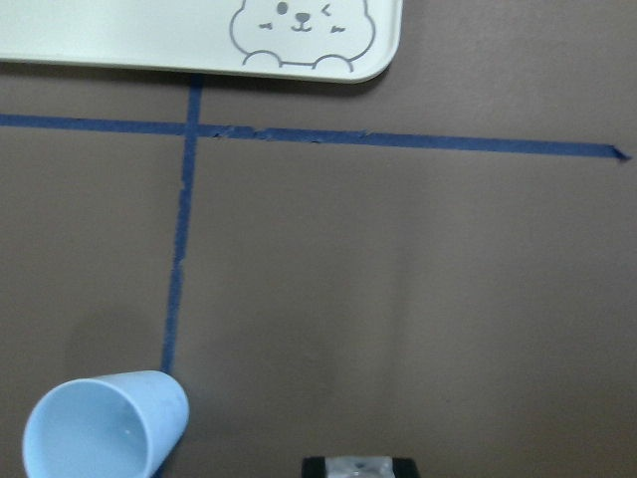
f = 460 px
Depth to the spot at pixel x=440, y=196, please. In millimetres, please. Just the number.
330
what is distance of the spot at pixel x=309, y=141 to the camera
In millimetres, please. Just the number.
344
What depth would a depth sensor at the camera report for the spot at pixel x=547, y=24? In millimetres, please. Just the number.
335
What's the camera depth reading for the spot at pixel x=327, y=194? In millimetres, please. Just the number.
339
How far is the spot at pixel x=111, y=351 away from the spot at pixel x=309, y=141? In millimetres, please. Just the number.
215
What's the camera's distance to the spot at pixel x=324, y=168? In millimetres, please. Just the number.
341
distance from camera to the spot at pixel x=111, y=351? In millimetres, please. Just the number.
344
the depth at the spot at pixel x=535, y=160? In millimetres, please. Just the number.
326
